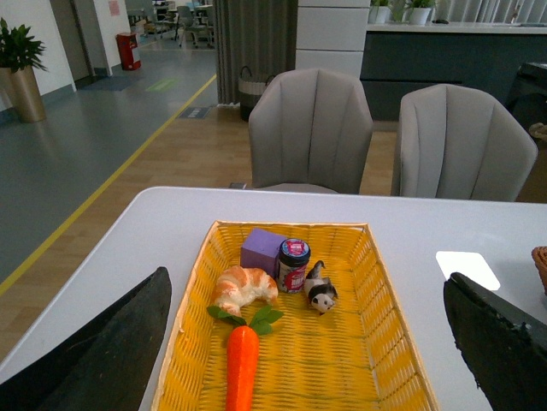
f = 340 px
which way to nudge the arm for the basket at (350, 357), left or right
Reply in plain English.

Horizontally, the basket at (350, 357) is offset from the gripper to the right.

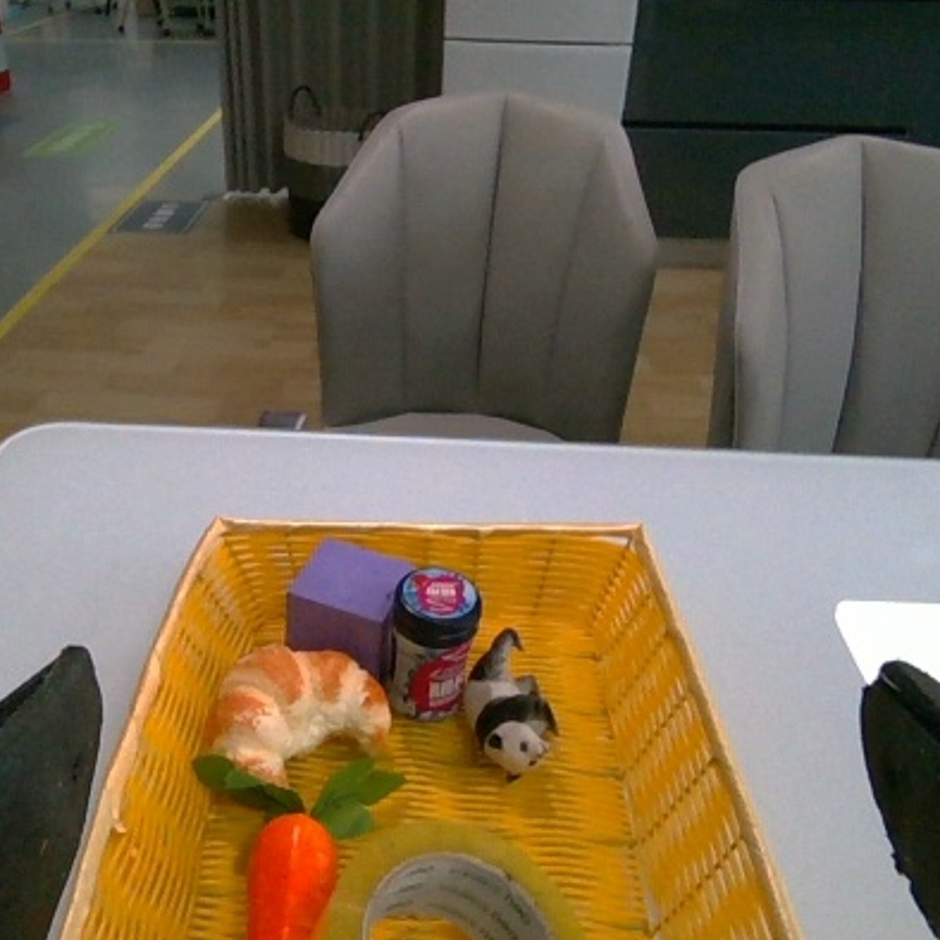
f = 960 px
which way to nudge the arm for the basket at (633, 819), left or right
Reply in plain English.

Horizontally, the basket at (633, 819) is offset from the gripper to the right.

